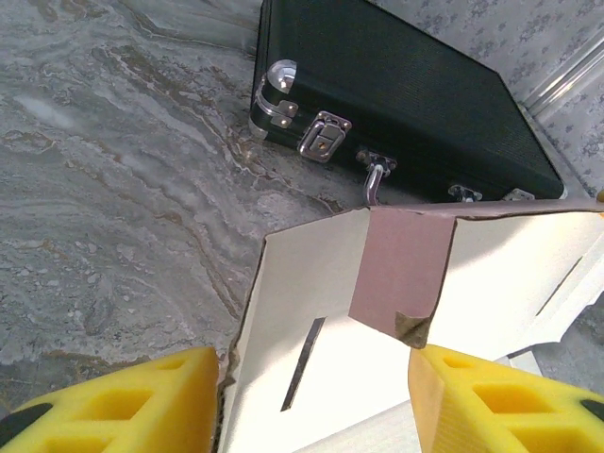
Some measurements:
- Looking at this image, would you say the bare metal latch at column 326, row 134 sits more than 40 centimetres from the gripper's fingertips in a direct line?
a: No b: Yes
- a
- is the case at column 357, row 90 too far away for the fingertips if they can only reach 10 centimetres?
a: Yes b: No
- a
